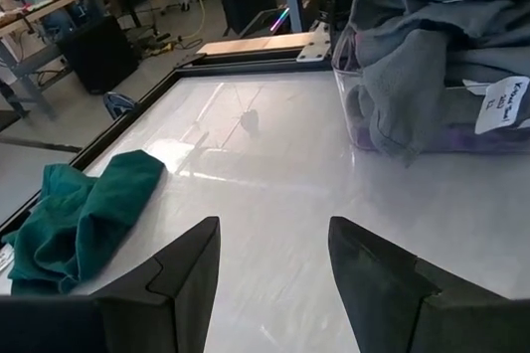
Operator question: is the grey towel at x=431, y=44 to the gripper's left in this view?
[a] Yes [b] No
[b] No
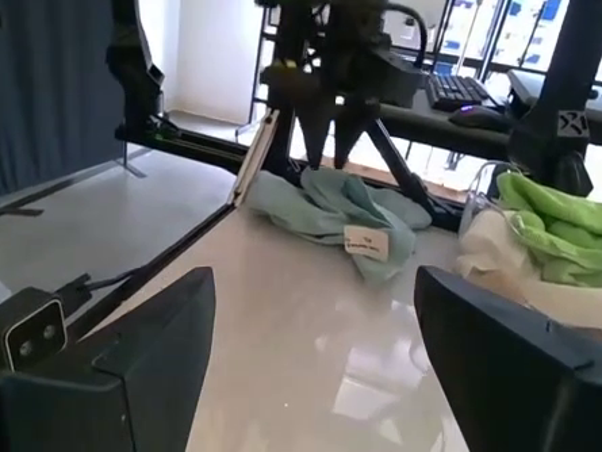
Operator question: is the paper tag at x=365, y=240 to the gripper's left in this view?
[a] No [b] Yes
[a] No
